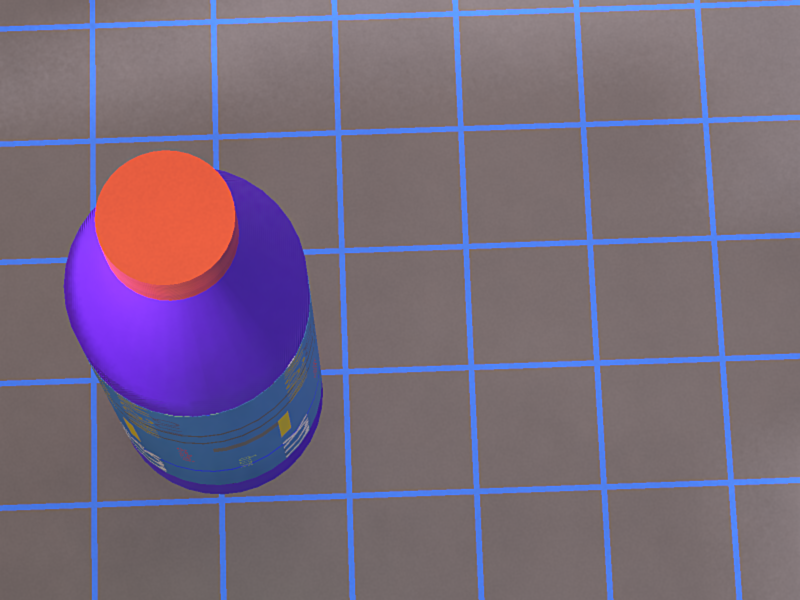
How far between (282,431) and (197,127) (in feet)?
0.38

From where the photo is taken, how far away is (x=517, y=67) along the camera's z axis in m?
0.72

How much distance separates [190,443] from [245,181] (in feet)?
0.25

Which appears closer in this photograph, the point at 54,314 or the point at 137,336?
the point at 137,336

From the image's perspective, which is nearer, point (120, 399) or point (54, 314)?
point (120, 399)

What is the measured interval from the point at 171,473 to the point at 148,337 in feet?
0.41

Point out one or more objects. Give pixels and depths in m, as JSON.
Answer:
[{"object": "bottle", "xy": [198, 322], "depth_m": 0.548}]

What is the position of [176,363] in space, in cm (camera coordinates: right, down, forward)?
(-5.1, 1.4, 55.8)

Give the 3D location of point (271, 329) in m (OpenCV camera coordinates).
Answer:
(-0.029, 0.007, 0.565)

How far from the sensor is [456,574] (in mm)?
680

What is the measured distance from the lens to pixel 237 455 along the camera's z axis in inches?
25.12

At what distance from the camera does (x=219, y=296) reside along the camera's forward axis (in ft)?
1.79

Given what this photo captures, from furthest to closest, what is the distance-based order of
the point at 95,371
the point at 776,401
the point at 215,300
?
the point at 776,401, the point at 95,371, the point at 215,300

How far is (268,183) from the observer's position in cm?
70.9

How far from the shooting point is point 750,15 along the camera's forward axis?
0.72 m

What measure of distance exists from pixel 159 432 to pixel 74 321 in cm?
5.1

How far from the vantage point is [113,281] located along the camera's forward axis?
1.794ft

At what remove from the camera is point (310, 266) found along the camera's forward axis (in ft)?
2.31
